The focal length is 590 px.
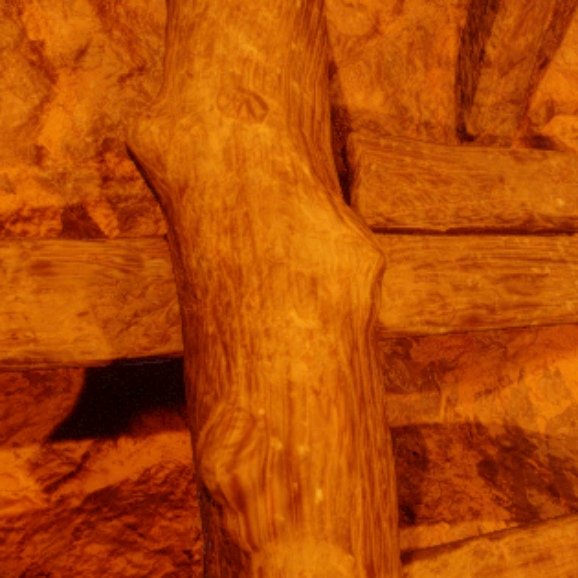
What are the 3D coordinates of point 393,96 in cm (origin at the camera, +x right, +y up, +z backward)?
(31, 56, -167)

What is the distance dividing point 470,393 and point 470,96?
867 mm

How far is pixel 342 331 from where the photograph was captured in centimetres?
90

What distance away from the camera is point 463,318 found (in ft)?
4.46

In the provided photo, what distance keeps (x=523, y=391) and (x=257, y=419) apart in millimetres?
1119

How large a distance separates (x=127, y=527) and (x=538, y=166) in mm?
1377

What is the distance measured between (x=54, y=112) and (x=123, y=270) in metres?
0.42

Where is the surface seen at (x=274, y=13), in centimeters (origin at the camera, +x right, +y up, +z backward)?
(-2, 51, -111)

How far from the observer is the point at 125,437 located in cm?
141

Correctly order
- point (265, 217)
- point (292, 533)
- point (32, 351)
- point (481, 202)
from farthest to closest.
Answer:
point (481, 202) > point (32, 351) > point (265, 217) > point (292, 533)

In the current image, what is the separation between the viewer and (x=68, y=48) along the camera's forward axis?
144cm

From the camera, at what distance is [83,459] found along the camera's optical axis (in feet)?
4.56

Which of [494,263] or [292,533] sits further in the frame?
[494,263]

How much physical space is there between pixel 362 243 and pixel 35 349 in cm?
63

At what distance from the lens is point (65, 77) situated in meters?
1.42

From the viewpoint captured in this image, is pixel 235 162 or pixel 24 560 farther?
pixel 24 560

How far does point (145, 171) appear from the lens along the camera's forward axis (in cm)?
107

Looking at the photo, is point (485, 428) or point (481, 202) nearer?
point (481, 202)

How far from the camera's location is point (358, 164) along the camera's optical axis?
1439 mm

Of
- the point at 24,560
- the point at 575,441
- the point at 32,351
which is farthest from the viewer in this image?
the point at 575,441

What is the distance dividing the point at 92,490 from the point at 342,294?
2.67 feet

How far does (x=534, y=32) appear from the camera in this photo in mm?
1487

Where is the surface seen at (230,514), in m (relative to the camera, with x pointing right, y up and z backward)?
(-0.07, -0.30, -0.81)
